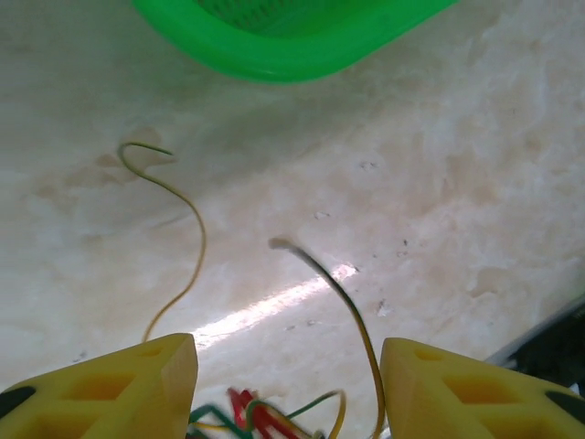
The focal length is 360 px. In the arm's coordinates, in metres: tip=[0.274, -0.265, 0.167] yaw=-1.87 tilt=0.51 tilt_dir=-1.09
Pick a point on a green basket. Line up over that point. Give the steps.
Green basket: pixel (260, 40)
Spot straight below the gripper: (202, 251)
Gap right in the image ≈ 0.009 m
Gap up in the image ≈ 0.099 m
Image right, in the arm's axes = (cos(yaw), sin(yaw)) = (cos(-1.87), sin(-1.87)) = (-0.295, -0.956)
Image up, in the arm's axes = (-sin(yaw), cos(yaw)) = (0.956, -0.295)
Move = gap right × image right + gap up × image up = 0.009 × (-0.295, -0.956) + 0.099 × (0.956, -0.295) = (0.092, -0.038) m
Target = tip + move = (0.274, -0.265) + (0.092, -0.038) = (0.366, -0.303) m
Distance to move = √(0.092² + (-0.038)²) = 0.100 m
Lined up before the move (within 0.02 m)? 0.100 ≥ 0.02, so no
